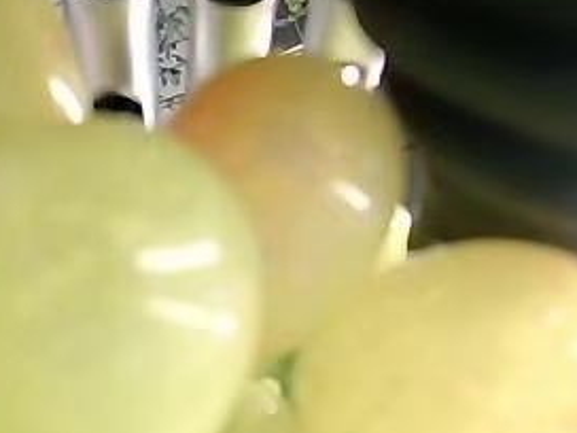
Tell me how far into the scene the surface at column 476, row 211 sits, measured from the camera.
It's 7.0 cm away.
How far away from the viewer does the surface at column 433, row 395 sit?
Around 6.2 cm.
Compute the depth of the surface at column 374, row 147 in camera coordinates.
I'd estimate 6.6 cm.
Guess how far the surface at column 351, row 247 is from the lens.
6.5 cm.
